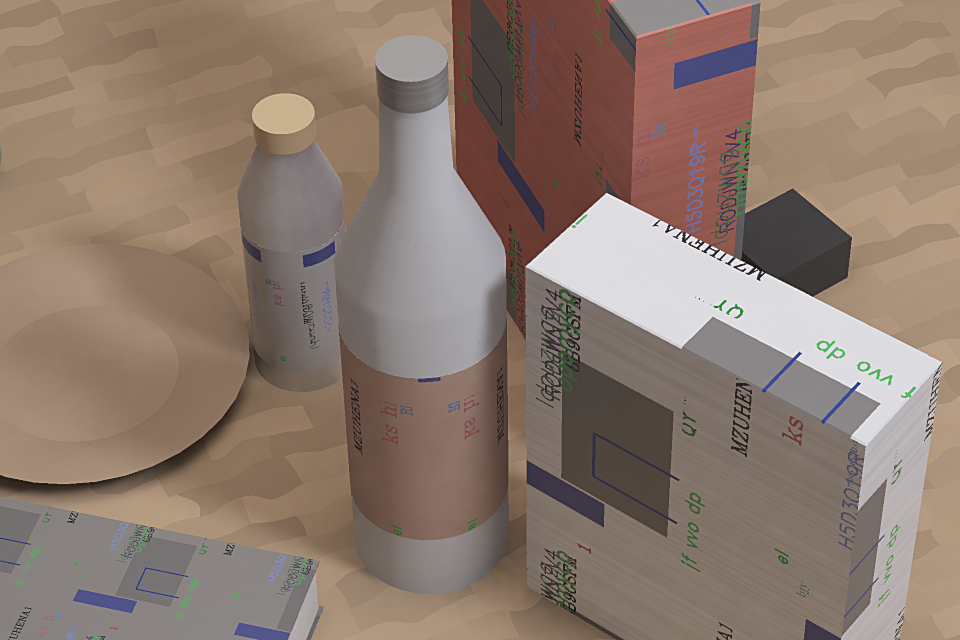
[request] The block located at (796, 244) is how far from the camera?
[A] 290 centimetres [B] 143 centimetres
[reply] B
[request] Tell me how far it is between the spot at (229, 345) and the bottle located at (291, 247).
[A] 2 centimetres [B] 10 centimetres [C] 3 centimetres [D] 6 centimetres
[reply] B
[request] Out of the spot at (367, 382) and the spot at (229, 345), which is closer in?
[A] the spot at (367, 382) [B] the spot at (229, 345)
[reply] A
[request] Work out how far the plate located at (111, 361) is from the camera's viewpoint.
[A] 84 centimetres [B] 237 centimetres [C] 400 centimetres [D] 141 centimetres
[reply] D
[request] Work out how far the spot at (337, 392) is from the camera's viewpoint.
[A] 140 centimetres [B] 260 centimetres
[reply] A
